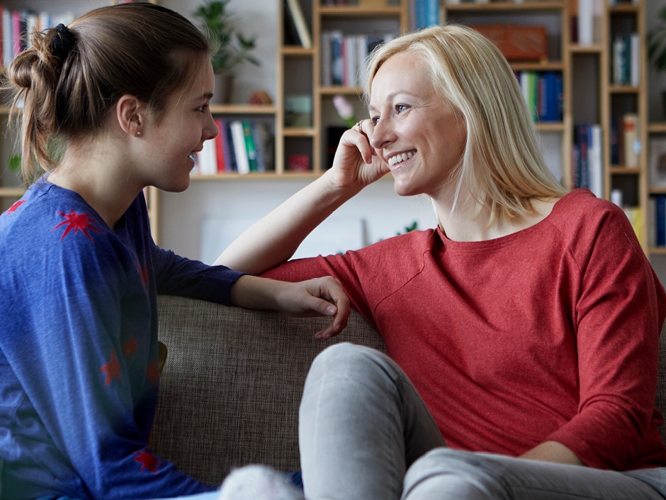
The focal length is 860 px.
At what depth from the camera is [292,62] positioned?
14.6 ft

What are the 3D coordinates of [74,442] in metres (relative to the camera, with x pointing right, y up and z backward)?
(-0.32, -0.24, -1.07)

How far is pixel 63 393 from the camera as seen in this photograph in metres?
1.06

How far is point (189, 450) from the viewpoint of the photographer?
1.48 meters

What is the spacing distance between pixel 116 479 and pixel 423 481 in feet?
1.29

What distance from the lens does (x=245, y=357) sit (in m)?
1.53

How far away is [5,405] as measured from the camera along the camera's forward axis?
1116 millimetres

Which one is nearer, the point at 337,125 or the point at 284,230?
the point at 284,230

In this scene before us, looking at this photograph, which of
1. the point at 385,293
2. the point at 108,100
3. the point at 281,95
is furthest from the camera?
the point at 281,95

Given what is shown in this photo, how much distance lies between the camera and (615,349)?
1219mm

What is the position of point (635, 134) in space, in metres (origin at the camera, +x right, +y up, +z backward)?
(1.51, 0.58, -4.33)

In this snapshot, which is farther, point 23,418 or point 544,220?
point 544,220

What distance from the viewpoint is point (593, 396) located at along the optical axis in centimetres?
120

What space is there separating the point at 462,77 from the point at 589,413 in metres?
0.64

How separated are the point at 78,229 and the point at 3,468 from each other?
32 cm

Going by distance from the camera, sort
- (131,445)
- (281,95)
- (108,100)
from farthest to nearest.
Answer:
(281,95) → (108,100) → (131,445)

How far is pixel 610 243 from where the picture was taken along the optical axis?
4.28 ft

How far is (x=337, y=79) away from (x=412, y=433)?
3.37m

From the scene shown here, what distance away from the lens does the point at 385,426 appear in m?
1.04

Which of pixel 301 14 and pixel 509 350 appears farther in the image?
pixel 301 14

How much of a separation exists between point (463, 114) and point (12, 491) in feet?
3.12

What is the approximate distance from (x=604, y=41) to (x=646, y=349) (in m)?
3.35

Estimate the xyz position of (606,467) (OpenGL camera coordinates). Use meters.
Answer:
(0.37, -0.29, -1.16)
